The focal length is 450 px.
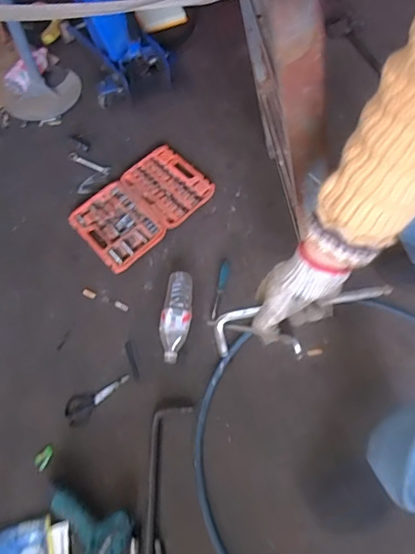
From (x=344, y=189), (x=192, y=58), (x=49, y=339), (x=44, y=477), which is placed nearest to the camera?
(x=344, y=189)

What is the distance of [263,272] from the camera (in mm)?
1204

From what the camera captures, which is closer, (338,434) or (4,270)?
(338,434)

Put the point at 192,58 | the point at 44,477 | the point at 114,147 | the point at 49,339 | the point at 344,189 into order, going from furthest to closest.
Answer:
the point at 192,58, the point at 114,147, the point at 49,339, the point at 44,477, the point at 344,189

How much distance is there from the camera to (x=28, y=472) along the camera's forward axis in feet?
3.477

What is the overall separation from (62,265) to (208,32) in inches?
38.81

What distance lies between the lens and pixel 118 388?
112.1 centimetres

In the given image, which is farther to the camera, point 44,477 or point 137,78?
point 137,78

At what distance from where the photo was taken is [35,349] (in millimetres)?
1166

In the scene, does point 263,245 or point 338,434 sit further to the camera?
point 263,245

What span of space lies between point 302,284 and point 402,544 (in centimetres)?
75.7

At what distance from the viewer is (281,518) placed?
41.07 inches

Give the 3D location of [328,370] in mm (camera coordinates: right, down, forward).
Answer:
(291, 211, 1184)

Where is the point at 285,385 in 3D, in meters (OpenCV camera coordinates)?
(0.182, 0.240, 1.156)

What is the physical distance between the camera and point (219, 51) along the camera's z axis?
153.7 centimetres

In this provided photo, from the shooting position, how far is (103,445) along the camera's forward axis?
3.537ft

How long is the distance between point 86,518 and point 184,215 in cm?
73.1

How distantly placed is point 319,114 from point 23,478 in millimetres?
965

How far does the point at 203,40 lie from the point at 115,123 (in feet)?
1.547

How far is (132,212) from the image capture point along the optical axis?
128.0cm

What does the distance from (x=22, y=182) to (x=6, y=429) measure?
2.187 feet

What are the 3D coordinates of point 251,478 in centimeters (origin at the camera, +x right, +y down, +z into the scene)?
(9.0, 40.5, 106.1)

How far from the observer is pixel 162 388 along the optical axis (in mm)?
1116
